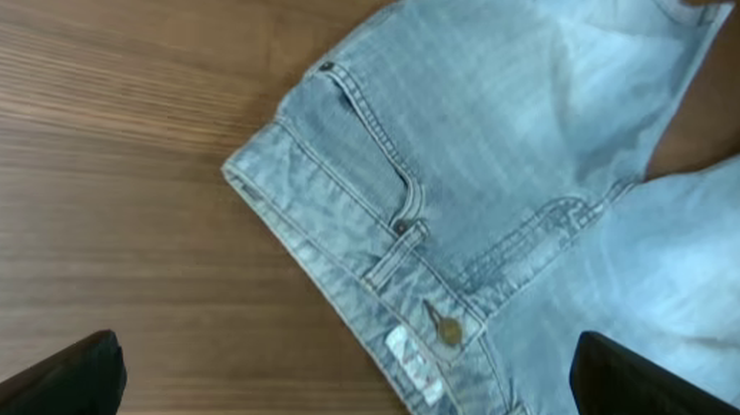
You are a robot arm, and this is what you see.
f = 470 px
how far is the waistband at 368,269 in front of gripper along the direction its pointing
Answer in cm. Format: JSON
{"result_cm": 16.4}
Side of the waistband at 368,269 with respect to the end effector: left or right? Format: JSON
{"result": "right"}
